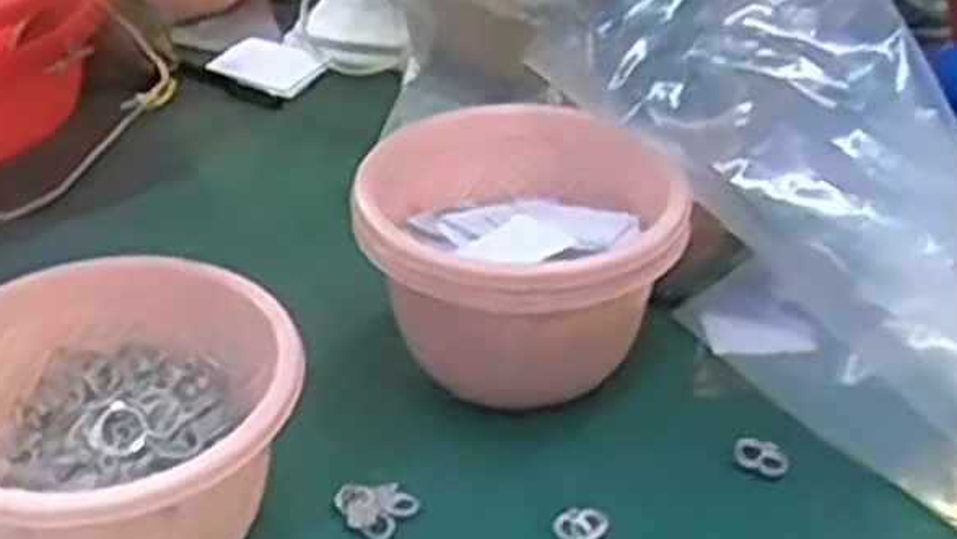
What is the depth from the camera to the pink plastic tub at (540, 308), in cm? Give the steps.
Opposite edges: (352, 229), (692, 229)
Real size across the line of sight ~ 16.3 cm
Size in pixels = 692 - 352 = 340 px
Focal length ~ 1310 px
Depth = focal length * real size / size in pixels = 1310 * 16.3 / 340 = 62.8 cm
